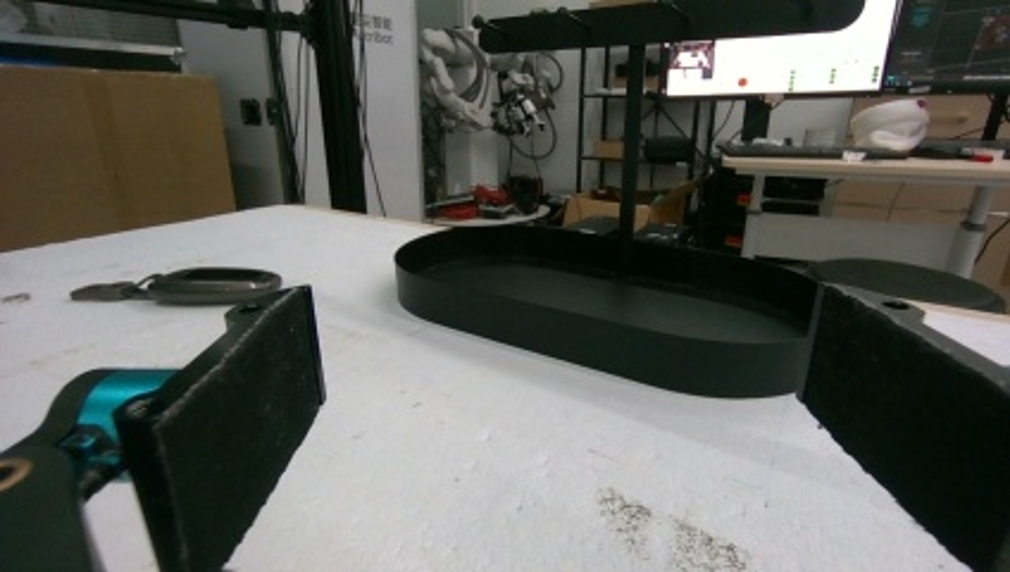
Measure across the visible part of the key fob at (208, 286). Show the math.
True size ≈ 15.3 cm
Edges: (82, 286), (279, 286)
Apparent size = 279 - 82 = 197 px
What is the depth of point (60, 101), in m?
1.505
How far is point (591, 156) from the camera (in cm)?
329.3
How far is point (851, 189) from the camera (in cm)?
174.9
